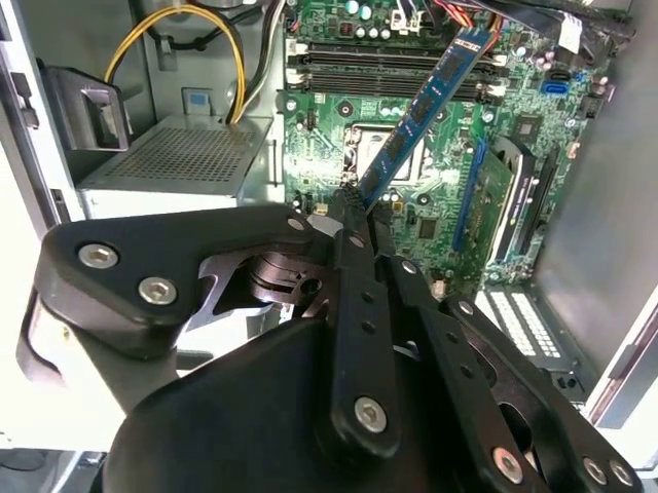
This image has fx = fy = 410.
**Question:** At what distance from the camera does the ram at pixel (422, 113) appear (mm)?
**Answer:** 157

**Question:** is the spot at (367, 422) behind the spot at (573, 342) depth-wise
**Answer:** No.

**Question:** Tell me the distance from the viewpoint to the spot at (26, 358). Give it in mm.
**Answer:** 80

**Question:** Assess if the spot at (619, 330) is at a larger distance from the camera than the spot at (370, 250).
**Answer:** Yes.

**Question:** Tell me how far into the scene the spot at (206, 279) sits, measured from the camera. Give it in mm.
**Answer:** 92

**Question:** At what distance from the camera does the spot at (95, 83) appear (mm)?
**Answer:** 182

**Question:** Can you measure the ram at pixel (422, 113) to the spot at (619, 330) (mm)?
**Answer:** 240

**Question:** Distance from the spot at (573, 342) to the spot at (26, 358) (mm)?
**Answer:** 370

